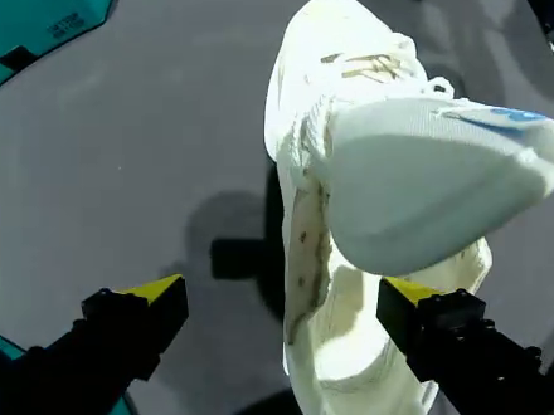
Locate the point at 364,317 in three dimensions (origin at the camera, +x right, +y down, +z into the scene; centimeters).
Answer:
(6.3, 8.2, 17.7)

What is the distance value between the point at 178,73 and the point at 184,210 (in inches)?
4.51

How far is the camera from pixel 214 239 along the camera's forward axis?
19.1cm

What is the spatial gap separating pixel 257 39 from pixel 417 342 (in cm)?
22.9

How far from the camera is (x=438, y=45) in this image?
18.3 centimetres

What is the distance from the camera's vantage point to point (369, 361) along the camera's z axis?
0.179 meters

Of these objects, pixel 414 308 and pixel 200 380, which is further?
pixel 200 380

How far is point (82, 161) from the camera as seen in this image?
0.643 feet

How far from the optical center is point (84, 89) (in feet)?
0.645

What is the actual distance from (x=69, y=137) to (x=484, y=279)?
0.413 metres

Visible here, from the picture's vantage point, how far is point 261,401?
0.190 metres

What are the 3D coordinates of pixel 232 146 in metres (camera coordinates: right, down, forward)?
(-0.033, -0.044, 0.191)

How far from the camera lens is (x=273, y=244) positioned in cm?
19.0

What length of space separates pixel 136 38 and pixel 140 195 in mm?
156

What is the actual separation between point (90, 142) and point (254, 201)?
0.166m

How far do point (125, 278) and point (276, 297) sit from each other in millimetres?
127

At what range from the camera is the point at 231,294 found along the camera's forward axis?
0.191m

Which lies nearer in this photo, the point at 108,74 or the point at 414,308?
the point at 414,308

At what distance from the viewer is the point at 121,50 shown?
195mm

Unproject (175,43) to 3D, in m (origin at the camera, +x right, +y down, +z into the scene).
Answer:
(-0.094, -0.144, 0.193)
